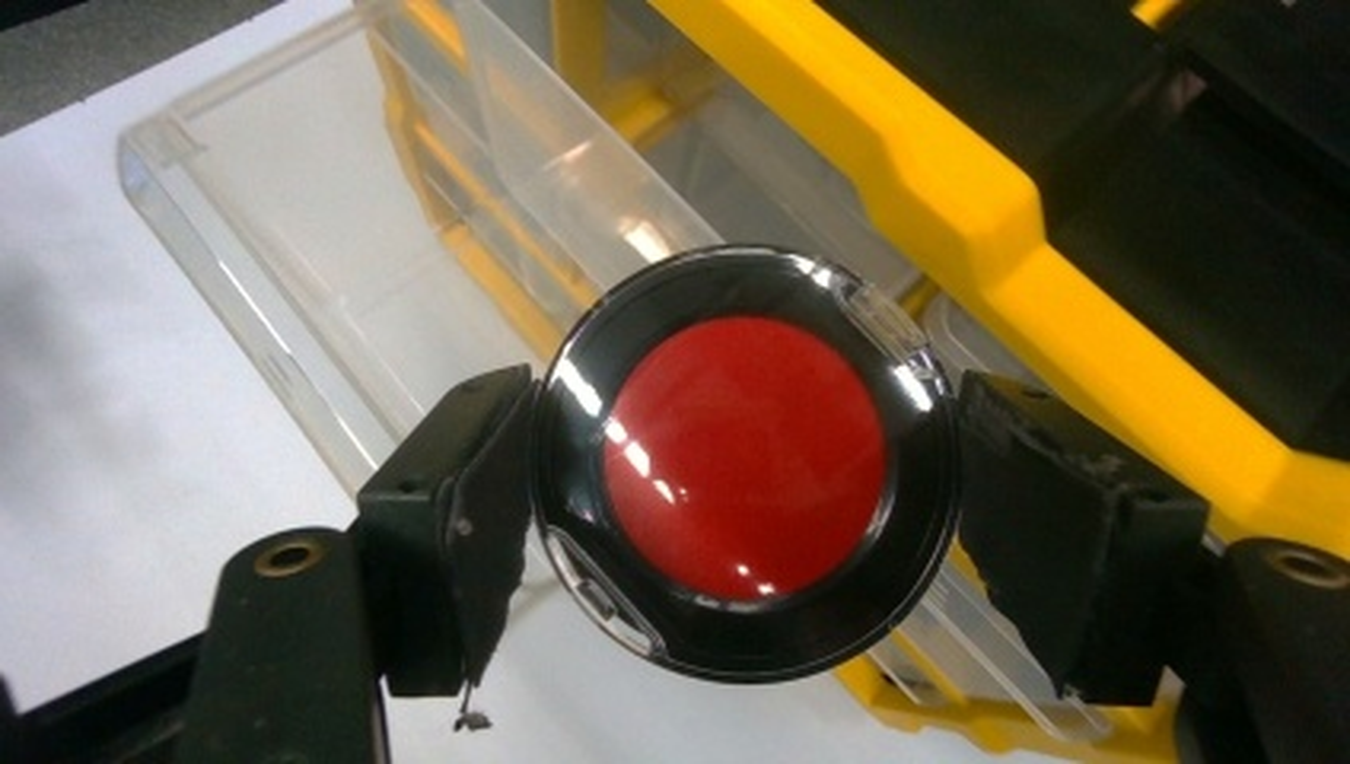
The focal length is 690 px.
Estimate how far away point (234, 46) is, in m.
0.501
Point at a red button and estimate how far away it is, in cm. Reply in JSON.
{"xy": [743, 459], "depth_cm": 8.5}
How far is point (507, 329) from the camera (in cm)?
44.0
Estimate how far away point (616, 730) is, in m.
0.364
